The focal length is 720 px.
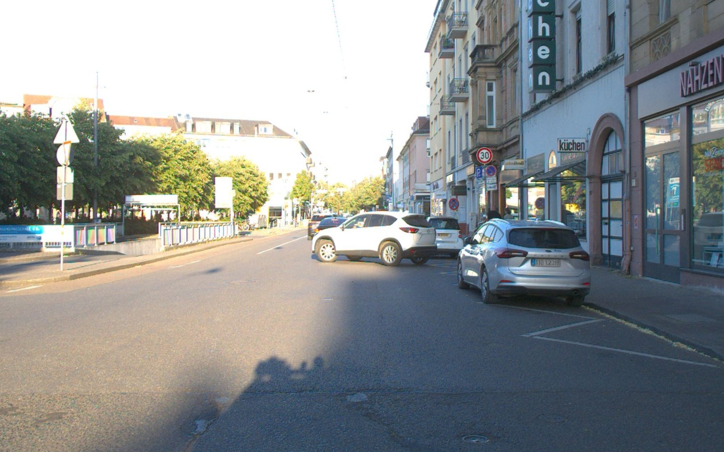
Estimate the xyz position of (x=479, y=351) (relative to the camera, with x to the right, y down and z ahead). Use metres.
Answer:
(1.32, 1.34, 8.05)

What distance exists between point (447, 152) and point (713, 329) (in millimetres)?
46862

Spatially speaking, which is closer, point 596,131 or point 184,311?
point 184,311

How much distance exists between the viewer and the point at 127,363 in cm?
731

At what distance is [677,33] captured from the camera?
1509 cm

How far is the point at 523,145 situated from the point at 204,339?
22.7 metres

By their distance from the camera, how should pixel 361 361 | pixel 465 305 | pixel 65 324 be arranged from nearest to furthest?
pixel 361 361 < pixel 65 324 < pixel 465 305

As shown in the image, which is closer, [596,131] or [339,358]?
[339,358]

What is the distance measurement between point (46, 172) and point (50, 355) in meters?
41.1

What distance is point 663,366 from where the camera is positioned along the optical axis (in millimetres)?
7413

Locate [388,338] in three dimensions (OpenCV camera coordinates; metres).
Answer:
(0.32, 1.31, 8.82)

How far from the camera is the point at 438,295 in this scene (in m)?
13.8

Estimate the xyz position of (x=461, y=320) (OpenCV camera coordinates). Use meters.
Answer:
(1.44, 1.31, 10.39)

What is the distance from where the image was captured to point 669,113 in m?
15.5

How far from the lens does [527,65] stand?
28.3 metres

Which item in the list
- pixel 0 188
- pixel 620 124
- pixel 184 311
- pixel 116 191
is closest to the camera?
pixel 184 311

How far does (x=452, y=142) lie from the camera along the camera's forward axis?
52890mm

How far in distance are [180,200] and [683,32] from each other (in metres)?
49.9

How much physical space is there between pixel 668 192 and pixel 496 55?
759 inches

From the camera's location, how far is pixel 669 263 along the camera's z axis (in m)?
15.7

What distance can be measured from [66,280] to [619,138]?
15.0 metres

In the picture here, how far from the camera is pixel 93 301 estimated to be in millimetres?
13328
